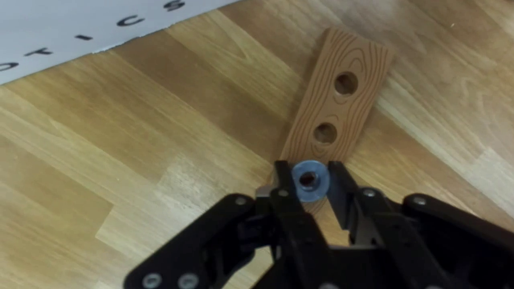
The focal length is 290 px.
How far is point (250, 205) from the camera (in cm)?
11.8
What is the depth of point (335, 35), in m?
0.165
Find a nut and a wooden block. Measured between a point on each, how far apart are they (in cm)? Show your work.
Nut: pixel (322, 180), depth ≈ 17.1 cm
Wooden block: pixel (336, 108), depth ≈ 17.3 cm
Offset in the image plane ≈ 4.3 cm
Depth offset = 17.3 - 17.1 = 0.2 cm
Total distance = sqrt(offset in the image plane^2 + depth offset^2) = sqrt(4.3^2 + 0.2^2) = 4.3 cm
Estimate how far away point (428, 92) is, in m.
0.179
